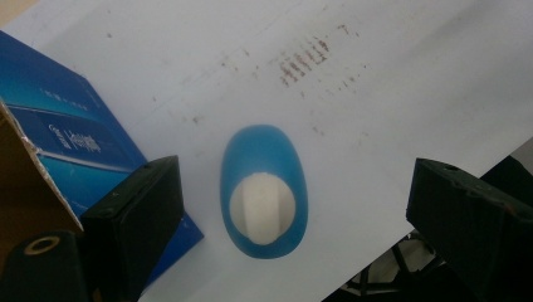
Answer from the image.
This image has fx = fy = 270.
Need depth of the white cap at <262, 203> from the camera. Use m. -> The depth is 0.127 meters.
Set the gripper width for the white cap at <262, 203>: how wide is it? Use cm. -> My estimate is 3.2 centimeters.
